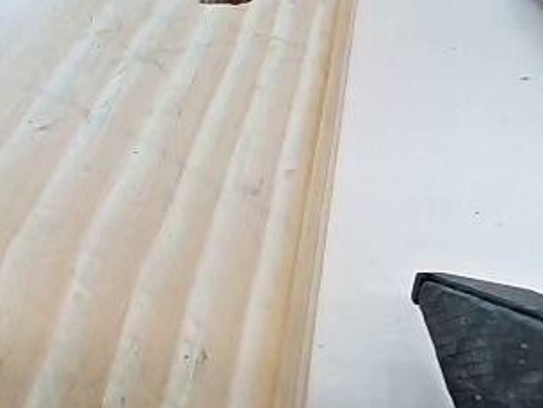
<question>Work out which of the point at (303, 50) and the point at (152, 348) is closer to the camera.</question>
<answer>point at (152, 348)</answer>
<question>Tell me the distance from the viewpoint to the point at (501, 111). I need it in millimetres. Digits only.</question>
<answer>160</answer>
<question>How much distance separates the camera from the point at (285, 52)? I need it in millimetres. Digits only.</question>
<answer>131</answer>
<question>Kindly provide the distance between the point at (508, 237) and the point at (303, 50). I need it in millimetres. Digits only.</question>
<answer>62</answer>
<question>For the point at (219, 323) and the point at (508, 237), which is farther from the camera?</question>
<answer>point at (508, 237)</answer>
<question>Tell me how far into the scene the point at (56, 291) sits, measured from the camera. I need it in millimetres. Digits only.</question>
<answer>93</answer>
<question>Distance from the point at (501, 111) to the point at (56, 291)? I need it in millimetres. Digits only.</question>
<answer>124</answer>
